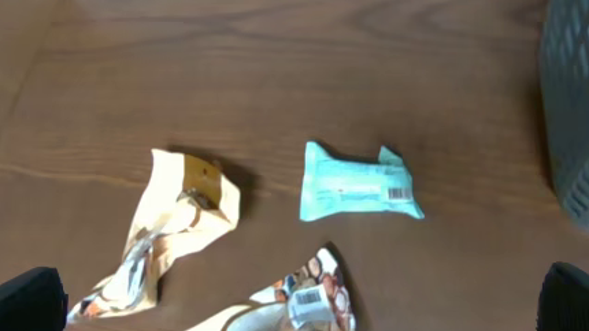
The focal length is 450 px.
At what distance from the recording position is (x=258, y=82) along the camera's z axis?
0.582 m

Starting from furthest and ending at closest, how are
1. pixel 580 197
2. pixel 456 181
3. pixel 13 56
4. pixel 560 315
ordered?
pixel 13 56 → pixel 456 181 → pixel 580 197 → pixel 560 315

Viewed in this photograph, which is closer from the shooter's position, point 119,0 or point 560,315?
point 560,315

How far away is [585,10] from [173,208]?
408 mm

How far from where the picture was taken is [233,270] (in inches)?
19.36

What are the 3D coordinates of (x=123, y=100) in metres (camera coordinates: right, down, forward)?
(-0.246, -0.094, 0.625)

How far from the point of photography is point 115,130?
1.991 feet

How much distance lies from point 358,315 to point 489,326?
118mm

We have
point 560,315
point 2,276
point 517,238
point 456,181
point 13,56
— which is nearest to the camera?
point 560,315

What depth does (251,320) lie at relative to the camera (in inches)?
18.30

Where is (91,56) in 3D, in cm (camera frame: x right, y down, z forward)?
(-32.2, -17.2, 67.7)

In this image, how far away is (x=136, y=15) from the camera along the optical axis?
0.689 m

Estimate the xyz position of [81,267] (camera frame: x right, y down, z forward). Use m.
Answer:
(-0.260, 0.124, 0.536)

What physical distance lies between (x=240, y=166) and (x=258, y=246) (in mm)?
102

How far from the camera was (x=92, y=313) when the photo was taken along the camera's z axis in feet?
1.527

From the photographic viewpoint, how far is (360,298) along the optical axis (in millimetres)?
451

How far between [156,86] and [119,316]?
0.306 meters

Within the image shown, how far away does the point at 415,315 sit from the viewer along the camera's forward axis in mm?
435

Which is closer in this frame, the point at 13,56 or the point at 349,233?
the point at 349,233

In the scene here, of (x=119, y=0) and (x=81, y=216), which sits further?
(x=119, y=0)

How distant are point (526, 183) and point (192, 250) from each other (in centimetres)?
36.0

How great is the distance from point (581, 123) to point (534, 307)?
7.03 inches

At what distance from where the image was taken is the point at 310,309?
74 millimetres
